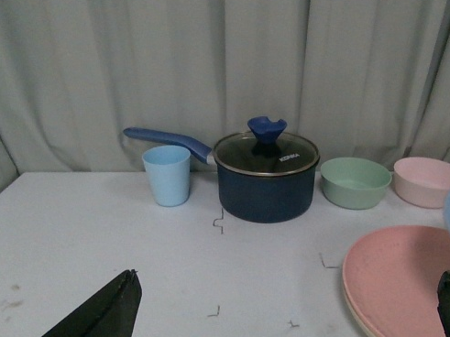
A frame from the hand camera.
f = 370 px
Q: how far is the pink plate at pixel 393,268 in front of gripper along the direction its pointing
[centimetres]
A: 27.5
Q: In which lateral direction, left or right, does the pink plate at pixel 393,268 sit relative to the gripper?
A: right
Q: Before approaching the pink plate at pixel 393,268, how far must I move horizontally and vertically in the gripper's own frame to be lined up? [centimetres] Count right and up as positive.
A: [17.5, -24.0]
